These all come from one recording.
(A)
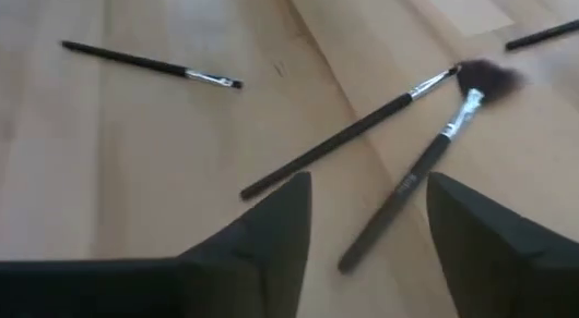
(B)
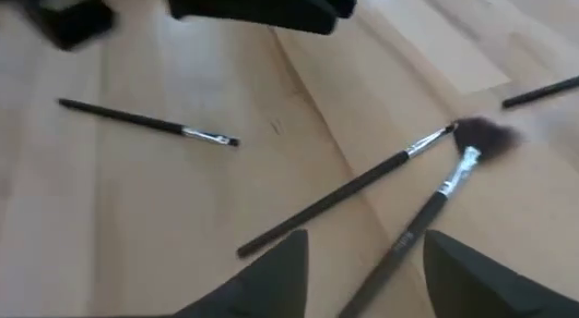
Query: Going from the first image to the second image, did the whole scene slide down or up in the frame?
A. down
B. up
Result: A
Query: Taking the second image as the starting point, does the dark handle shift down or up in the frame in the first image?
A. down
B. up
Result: B
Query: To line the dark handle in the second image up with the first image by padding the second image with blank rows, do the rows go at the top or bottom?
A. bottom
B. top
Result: A
